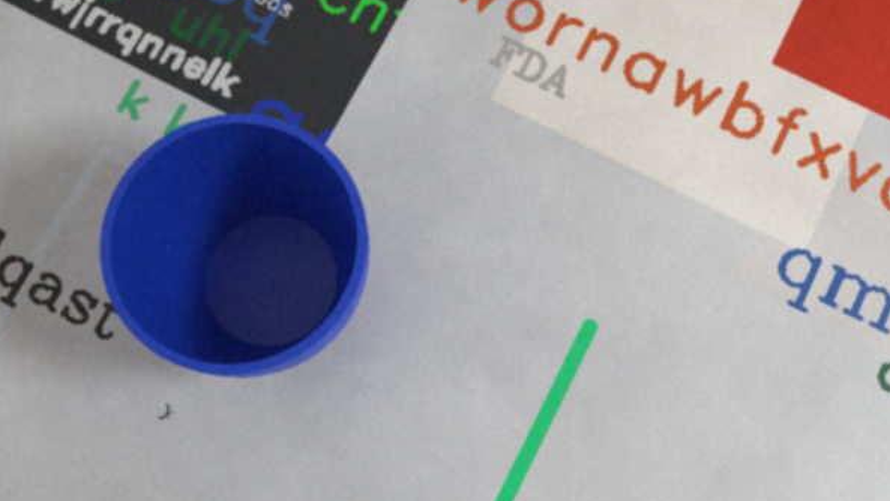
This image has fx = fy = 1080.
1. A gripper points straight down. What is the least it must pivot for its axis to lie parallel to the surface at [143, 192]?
about 3°
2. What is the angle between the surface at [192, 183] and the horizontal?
about 80°
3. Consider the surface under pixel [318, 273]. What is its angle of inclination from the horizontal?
about 0°
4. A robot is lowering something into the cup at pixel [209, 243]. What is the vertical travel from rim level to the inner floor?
about 5.9 cm
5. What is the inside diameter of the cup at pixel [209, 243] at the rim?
about 6.5 cm
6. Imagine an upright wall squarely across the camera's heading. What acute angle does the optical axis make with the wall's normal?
about 78°
